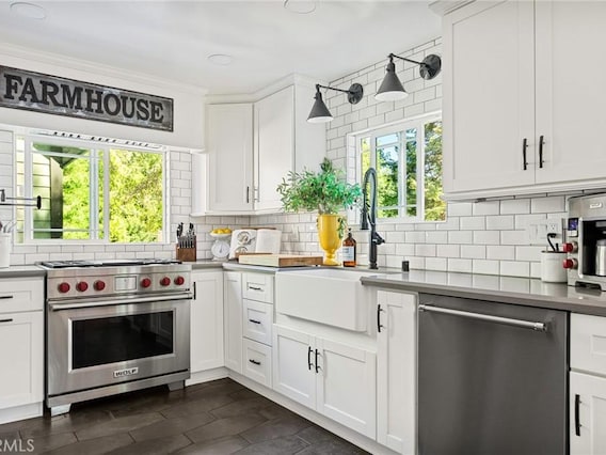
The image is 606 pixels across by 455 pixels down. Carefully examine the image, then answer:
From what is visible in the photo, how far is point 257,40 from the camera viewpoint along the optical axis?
2.84m

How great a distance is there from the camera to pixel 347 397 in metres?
2.39

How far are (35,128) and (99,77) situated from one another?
0.59 meters

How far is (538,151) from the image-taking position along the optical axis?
195 centimetres

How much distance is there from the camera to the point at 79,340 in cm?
287

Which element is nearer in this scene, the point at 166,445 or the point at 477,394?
the point at 477,394

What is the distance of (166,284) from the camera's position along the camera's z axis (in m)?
3.23

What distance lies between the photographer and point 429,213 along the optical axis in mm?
2985

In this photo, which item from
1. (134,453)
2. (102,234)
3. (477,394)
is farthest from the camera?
(102,234)

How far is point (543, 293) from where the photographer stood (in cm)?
168

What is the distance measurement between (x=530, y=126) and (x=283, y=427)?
6.80ft

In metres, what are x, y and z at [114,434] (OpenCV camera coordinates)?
(-1.07, 1.18, 2.54)

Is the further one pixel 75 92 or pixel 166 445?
pixel 75 92

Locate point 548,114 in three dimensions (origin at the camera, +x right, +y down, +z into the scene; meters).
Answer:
(1.04, -0.48, 1.91)

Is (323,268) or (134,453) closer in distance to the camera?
(134,453)

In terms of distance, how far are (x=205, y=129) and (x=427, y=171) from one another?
6.32 ft

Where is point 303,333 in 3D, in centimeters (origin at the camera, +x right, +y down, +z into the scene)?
(0, 64, 268)

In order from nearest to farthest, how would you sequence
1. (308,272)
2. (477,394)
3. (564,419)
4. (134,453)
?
(564,419), (477,394), (134,453), (308,272)

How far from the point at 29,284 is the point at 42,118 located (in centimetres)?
113

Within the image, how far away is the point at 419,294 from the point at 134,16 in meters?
2.15

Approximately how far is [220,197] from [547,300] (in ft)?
9.23

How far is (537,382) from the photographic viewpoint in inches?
63.6

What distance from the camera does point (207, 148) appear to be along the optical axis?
152 inches
